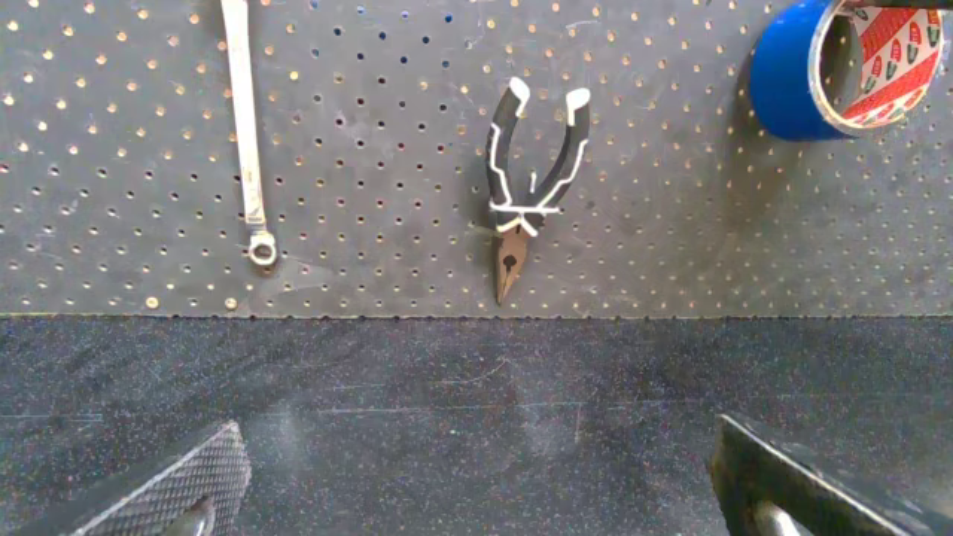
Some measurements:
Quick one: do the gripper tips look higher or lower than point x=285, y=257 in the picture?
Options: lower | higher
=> lower
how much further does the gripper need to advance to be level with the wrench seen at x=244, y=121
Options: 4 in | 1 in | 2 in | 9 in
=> 9 in
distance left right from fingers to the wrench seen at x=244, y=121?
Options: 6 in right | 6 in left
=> 6 in left
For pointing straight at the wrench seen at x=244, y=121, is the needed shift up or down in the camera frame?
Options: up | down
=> up
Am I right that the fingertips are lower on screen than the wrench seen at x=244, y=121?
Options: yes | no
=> yes
